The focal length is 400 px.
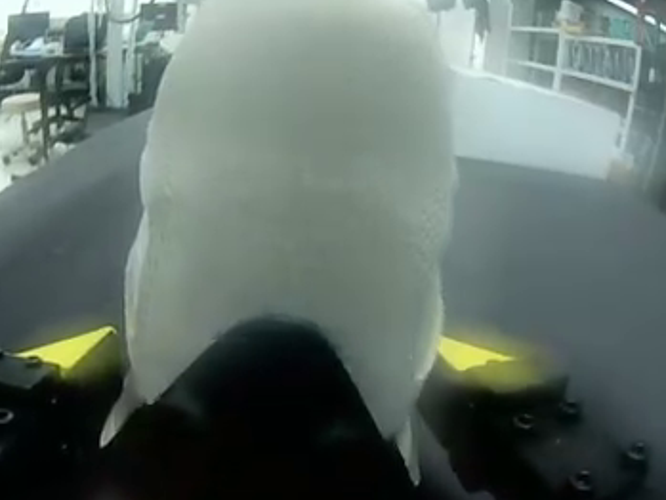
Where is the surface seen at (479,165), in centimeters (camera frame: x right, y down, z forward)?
(17.2, -9.2, 43.8)

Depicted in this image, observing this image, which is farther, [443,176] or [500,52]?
[500,52]

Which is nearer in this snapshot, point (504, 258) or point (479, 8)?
point (504, 258)

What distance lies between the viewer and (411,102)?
67 millimetres

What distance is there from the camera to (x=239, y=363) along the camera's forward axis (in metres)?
0.065

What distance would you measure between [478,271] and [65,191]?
27.3cm

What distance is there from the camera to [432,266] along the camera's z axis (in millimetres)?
77

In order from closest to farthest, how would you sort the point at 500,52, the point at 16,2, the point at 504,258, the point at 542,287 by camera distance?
the point at 542,287
the point at 504,258
the point at 16,2
the point at 500,52

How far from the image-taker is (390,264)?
71 mm

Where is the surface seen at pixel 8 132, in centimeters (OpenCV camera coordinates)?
(-282.3, -94.9, 258.0)

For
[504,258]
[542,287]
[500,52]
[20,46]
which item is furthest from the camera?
[500,52]

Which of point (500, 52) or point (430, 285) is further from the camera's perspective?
point (500, 52)

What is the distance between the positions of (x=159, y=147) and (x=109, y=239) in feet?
0.518

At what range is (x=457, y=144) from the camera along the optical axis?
44.9cm

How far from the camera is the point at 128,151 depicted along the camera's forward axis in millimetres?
328

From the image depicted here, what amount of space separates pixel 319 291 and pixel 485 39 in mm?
5357

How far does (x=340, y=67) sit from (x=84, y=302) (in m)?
0.147

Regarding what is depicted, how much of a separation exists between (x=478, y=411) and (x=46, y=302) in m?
0.164

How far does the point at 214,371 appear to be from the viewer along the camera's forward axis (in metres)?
0.064

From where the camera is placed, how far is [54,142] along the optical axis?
1.589m

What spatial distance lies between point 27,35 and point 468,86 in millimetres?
4763

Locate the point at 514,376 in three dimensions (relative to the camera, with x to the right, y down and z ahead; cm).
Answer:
(4.1, 2.9, 8.1)

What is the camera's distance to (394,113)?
6.6 centimetres
